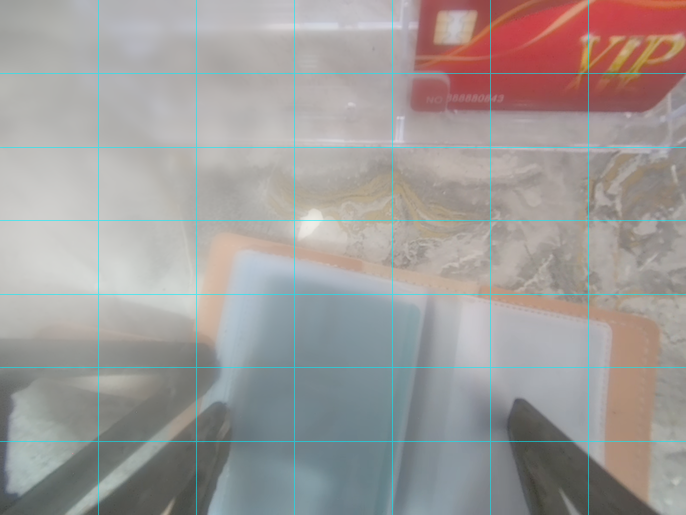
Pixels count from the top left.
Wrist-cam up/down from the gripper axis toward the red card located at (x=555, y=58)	Up.
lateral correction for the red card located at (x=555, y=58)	Right.
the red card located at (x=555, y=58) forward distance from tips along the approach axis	4 centimetres.
